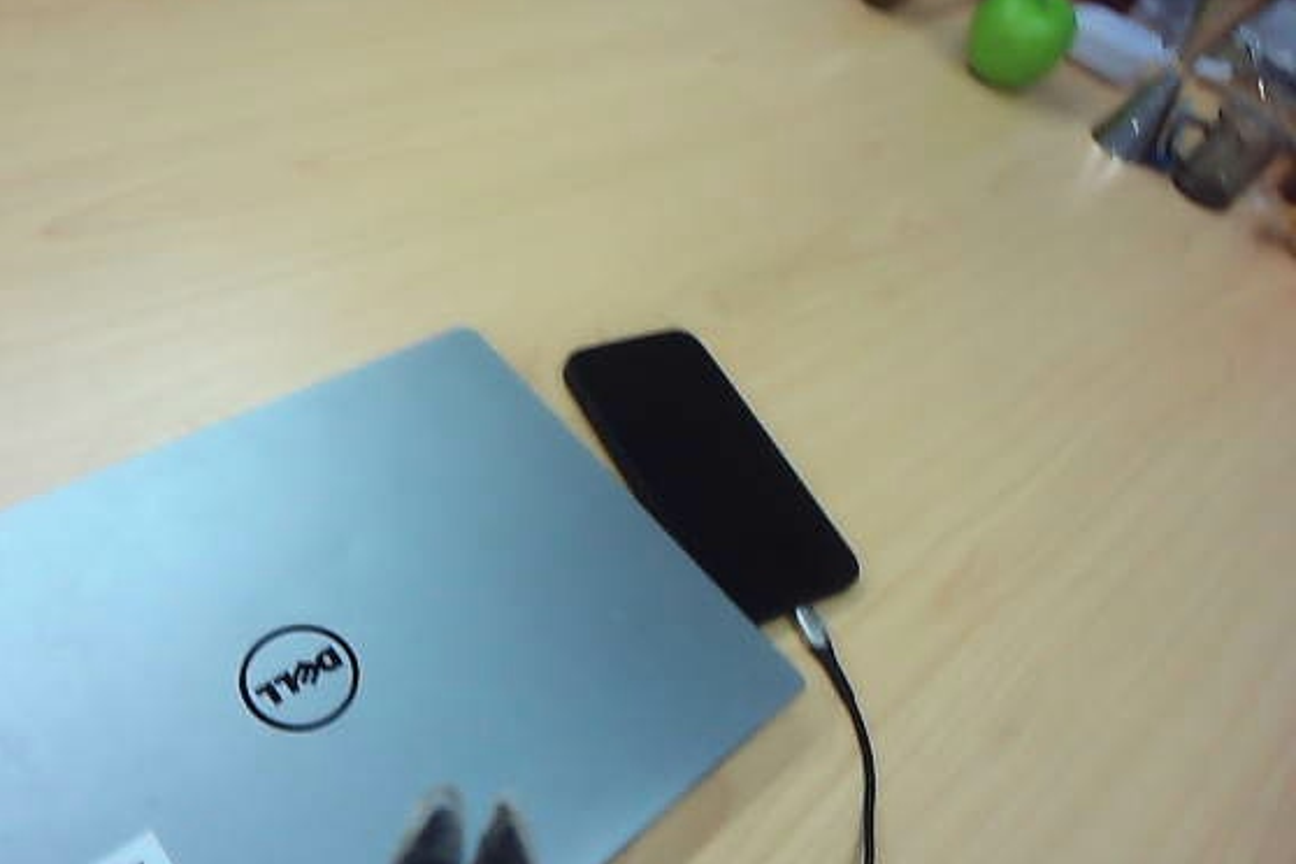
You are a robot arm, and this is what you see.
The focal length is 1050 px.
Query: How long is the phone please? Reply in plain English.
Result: It measures roughly 16.2 centimetres.
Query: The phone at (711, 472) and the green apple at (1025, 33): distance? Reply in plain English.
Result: Best guess: 54.1 centimetres.
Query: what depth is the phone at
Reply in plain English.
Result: It's 49.2 centimetres away.
